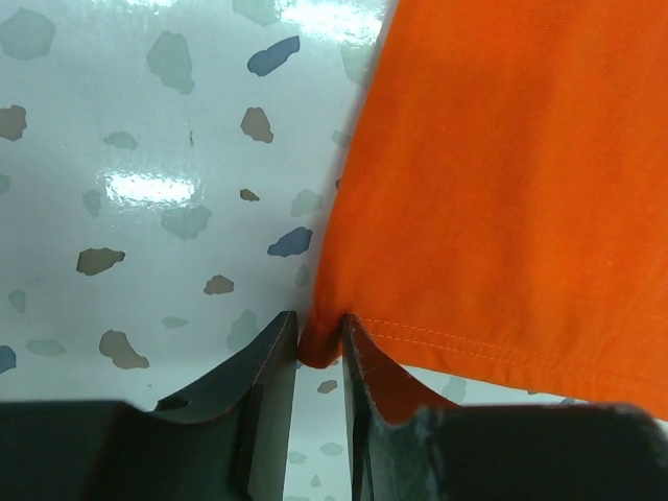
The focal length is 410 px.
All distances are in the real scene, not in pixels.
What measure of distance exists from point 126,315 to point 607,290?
190 mm

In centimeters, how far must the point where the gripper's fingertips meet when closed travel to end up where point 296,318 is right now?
0.8

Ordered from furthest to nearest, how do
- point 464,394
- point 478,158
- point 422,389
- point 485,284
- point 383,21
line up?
point 464,394
point 485,284
point 478,158
point 383,21
point 422,389

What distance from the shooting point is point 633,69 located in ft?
0.439

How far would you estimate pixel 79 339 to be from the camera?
139 mm

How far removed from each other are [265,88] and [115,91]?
41mm

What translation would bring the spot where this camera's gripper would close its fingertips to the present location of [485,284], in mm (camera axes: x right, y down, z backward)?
(65, -12, -10)

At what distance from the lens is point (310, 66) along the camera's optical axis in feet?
0.384

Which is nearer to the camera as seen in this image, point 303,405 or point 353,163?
point 303,405

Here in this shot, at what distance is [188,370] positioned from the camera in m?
0.152

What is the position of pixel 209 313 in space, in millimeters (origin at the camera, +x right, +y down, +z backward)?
(-47, 21, -144)

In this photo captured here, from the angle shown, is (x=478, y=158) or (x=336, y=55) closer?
(x=336, y=55)

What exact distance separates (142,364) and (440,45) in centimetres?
14.7

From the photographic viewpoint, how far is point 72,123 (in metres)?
0.112

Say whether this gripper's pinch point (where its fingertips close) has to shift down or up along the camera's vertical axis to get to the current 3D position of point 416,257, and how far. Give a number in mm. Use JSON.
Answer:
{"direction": "up", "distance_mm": 23}

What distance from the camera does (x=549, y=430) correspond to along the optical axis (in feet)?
0.109

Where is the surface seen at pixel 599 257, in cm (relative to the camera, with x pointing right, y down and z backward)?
(10.5, 0.1, -16.3)

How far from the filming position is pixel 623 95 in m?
0.137

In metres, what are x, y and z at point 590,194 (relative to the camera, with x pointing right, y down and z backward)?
(0.093, -0.022, -0.151)

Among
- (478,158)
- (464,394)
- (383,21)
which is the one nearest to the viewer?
(383,21)

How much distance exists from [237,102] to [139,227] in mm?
50

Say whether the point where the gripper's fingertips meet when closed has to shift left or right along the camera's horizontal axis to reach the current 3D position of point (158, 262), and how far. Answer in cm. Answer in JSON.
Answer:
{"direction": "left", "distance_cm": 5.2}

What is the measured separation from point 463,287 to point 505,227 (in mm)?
28

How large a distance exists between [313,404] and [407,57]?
0.106 meters

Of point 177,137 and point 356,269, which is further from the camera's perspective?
point 356,269

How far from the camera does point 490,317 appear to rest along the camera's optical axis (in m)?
0.166

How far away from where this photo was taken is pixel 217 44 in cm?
11.1
